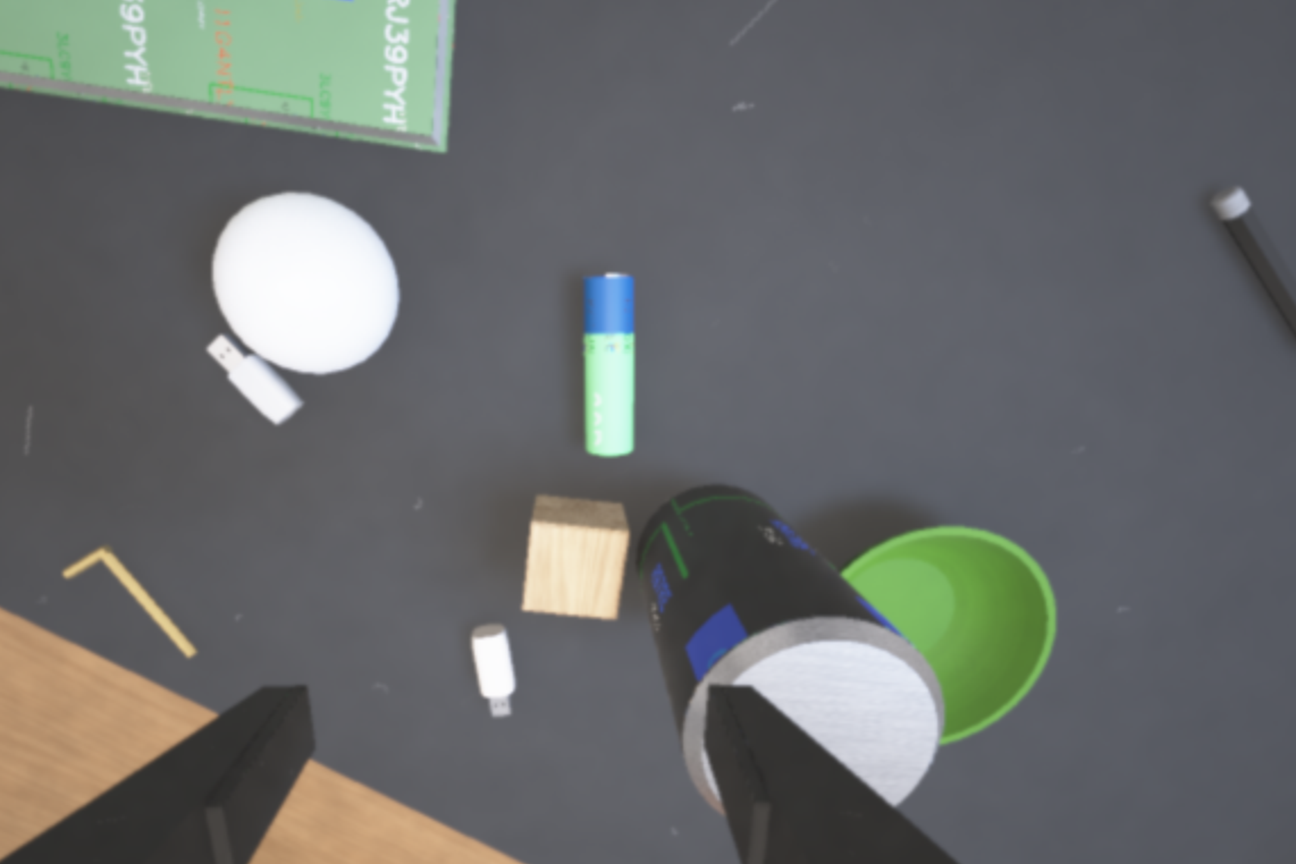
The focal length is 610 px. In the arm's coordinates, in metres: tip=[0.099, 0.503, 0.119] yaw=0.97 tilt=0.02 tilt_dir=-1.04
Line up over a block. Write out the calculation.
Block: pixel (575, 556)
Going straight down, the gripper lands at: (543, 486)
Error right in the image ≈ 0.013 m
Error up in the image ≈ -0.017 m
Image right, in the arm's axes = (cos(yaw), sin(yaw)) = (cos(0.97), sin(0.97)) = (0.565, 0.825)
Image up, in the arm's axes = (-sin(yaw), cos(yaw)) = (-0.825, 0.565)
Move = error right * image right + error up * image up = 0.013 * (0.565, 0.825) + (-0.017) * (-0.825, 0.565) = (0.021, 0.001) m
Goal = tip + move = (0.099, 0.503) + (0.021, 0.001) = (0.120, 0.504) m
Distance to move = sqrt(0.021^2 + 0.001^2) = 0.021 m
Lined up before the move (within 0.02 m)? 0.021 >= 0.02, so no
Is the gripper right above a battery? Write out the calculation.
Battery: pixel (609, 363)
Going straight down, the gripper lands at: (543, 486)
Error right in the image ≈ 0.025 m
Error up in the image ≈ 0.052 m
Image right, in the arm's axes = (cos(yaw), sin(yaw)) = (cos(0.97), sin(0.97)) = (0.565, 0.825)
Image up, in the arm's axes = (-sin(yaw), cos(yaw)) = (-0.825, 0.565)
Move = error right * image right + error up * image up = 0.025 * (0.565, 0.825) + 0.052 * (-0.825, 0.565) = (-0.029, 0.050) m
Goal = tip + move = (0.099, 0.503) + (-0.029, 0.050) = (0.070, 0.553) m
Distance to move = sqrt((-0.029)^2 + 0.050^2) = 0.058 m
Lined up (within 0.02 m)? 0.058 >= 0.02, so no
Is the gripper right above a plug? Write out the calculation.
Plug: pixel (493, 665)
Going straight down, the gripper lands at: (543, 486)
Error right in the image ≈ -0.022 m
Error up in the image ≈ -0.078 m
Image right, in the arm's axes = (cos(yaw), sin(yaw)) = (cos(0.97), sin(0.97)) = (0.565, 0.825)
Image up, in the arm's axes = (-sin(yaw), cos(yaw)) = (-0.825, 0.565)
Move = error right * image right + error up * image up = -0.022 * (0.565, 0.825) + (-0.078) * (-0.825, 0.565) = (0.052, -0.062) m
Goal = tip + move = (0.099, 0.503) + (0.052, -0.062) = (0.151, 0.441) m
Distance to move = sqrt(0.052^2 + (-0.062)^2) = 0.081 m
Lined up (within 0.02 m)? 0.081 >= 0.02, so no
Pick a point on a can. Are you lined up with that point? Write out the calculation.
Can: pixel (781, 638)
Going straight down, the gripper lands at: (543, 486)
Error right in the image ≈ 0.061 m
Error up in the image ≈ -0.002 m
Image right, in the arm's axes = (cos(yaw), sin(yaw)) = (cos(0.97), sin(0.97)) = (0.565, 0.825)
Image up, in the arm's axes = (-sin(yaw), cos(yaw)) = (-0.825, 0.565)
Move = error right * image right + error up * image up = 0.061 * (0.565, 0.825) + (-0.002) * (-0.825, 0.565) = (0.036, 0.049) m
Goal = tip + move = (0.099, 0.503) + (0.036, 0.049) = (0.135, 0.552) m
Distance to move = sqrt(0.036^2 + 0.049^2) = 0.061 m
Lined up (within 0.02 m)? 0.061 >= 0.02, so no
